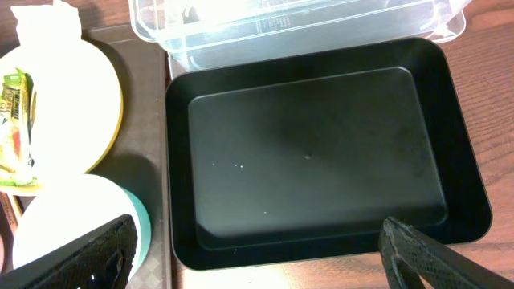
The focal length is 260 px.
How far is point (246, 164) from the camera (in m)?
0.277
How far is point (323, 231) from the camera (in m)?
0.257
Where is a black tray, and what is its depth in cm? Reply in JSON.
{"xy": [320, 145], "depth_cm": 27.4}
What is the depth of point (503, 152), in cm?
25.9
